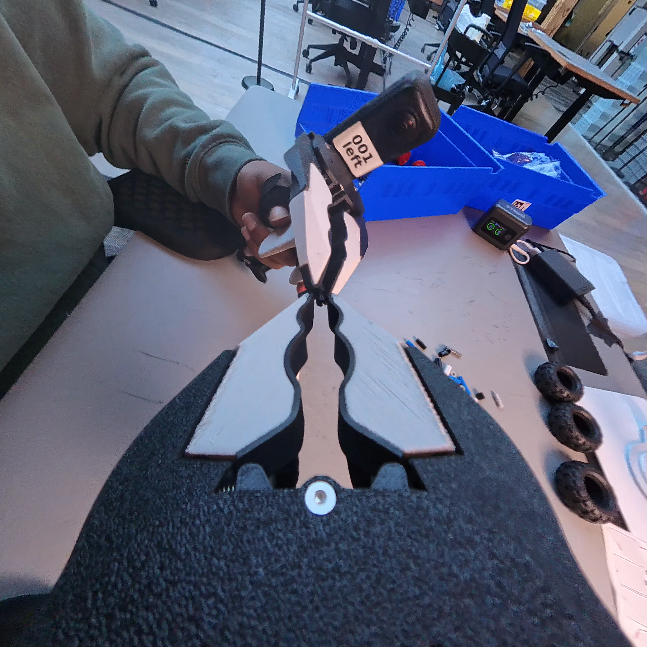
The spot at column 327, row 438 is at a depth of 26 centimetres.
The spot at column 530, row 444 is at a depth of 32 centimetres.
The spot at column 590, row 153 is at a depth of 395 centimetres.
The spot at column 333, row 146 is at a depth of 24 centimetres.
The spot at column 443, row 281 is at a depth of 42 centimetres.
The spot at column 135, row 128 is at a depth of 30 centimetres.
